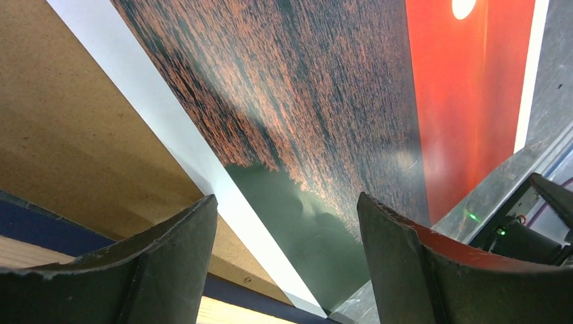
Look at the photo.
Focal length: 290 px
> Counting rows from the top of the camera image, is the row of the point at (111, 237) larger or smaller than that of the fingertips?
larger
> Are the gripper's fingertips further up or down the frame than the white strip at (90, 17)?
down
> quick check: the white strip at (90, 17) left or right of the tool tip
left
